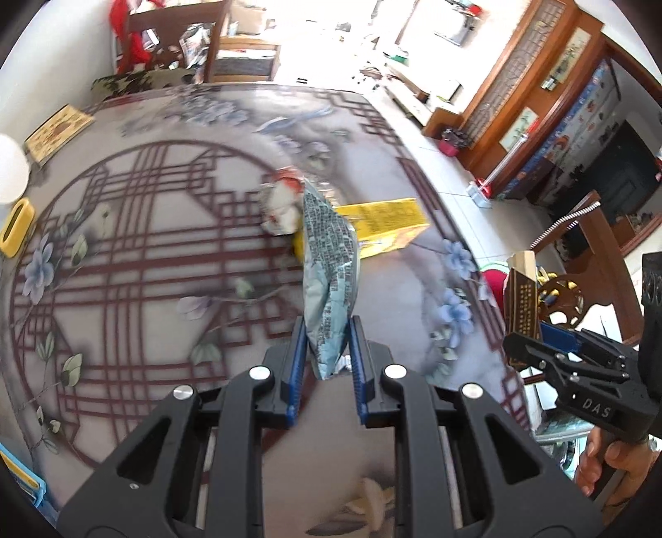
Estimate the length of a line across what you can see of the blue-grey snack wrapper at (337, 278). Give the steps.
True size ≈ 2.5 cm
Edge pixels: (302, 280), (358, 277)
Size in the image = √((358 − 302)² + (280 − 277)²) = 56 px
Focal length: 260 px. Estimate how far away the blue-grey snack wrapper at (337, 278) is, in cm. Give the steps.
Depth = focal length × true size / size in the image = 260 × 2.5 / 56 = 11.6 cm
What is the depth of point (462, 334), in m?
0.27
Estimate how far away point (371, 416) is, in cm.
6.4
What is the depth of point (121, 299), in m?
0.18
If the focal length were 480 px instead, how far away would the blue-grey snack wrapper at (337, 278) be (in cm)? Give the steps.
Depth = focal length × true size / size in the image = 480 × 2.5 / 56 = 21.4 cm
